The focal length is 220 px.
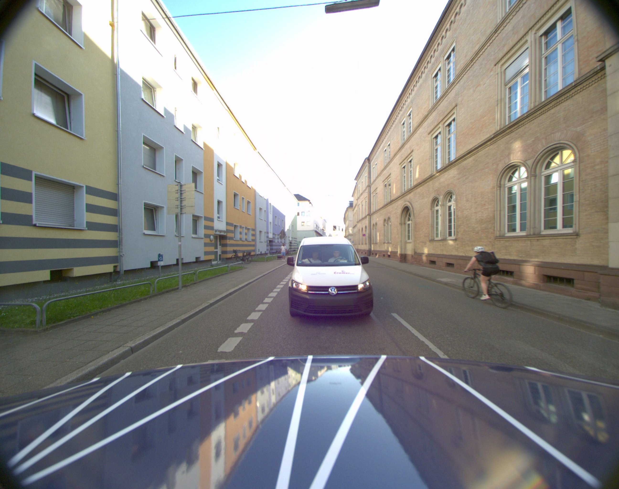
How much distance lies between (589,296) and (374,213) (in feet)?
78.5

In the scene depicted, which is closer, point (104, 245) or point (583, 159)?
point (583, 159)

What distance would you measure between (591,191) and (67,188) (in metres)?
14.4

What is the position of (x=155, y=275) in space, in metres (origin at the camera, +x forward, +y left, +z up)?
(9.80, 7.00, -1.29)

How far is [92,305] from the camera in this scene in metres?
5.25

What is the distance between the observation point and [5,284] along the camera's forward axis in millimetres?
4953

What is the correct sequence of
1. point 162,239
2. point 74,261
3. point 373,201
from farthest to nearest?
point 373,201, point 162,239, point 74,261

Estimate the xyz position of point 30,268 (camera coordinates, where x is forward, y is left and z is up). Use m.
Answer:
(5.38, 6.95, -0.53)

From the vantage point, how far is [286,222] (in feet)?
136

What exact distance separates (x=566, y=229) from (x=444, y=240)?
5.96 metres

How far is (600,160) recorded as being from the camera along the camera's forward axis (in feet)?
18.0

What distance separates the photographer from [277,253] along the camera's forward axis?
31.7m

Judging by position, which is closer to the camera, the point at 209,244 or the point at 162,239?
the point at 162,239

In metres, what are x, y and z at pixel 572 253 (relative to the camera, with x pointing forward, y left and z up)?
(6.11, -7.36, -0.20)

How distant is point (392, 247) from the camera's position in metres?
21.9

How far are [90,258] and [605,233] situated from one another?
14330 millimetres

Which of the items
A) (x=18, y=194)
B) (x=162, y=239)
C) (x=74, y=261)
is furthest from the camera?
(x=162, y=239)

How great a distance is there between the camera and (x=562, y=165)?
21.6 feet

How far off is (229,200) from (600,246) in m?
18.5

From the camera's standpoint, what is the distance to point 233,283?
9.17 m

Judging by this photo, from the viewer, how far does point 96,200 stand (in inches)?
278

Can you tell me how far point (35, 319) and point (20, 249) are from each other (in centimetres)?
304

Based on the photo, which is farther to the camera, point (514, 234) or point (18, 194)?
point (514, 234)
